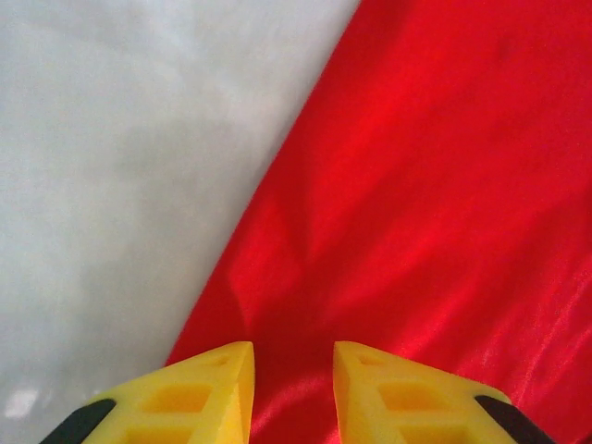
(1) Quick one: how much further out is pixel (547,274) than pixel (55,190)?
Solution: Roughly 39 mm.
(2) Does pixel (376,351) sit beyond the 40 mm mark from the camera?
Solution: yes
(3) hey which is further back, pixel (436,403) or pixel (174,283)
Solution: Pixel (174,283).
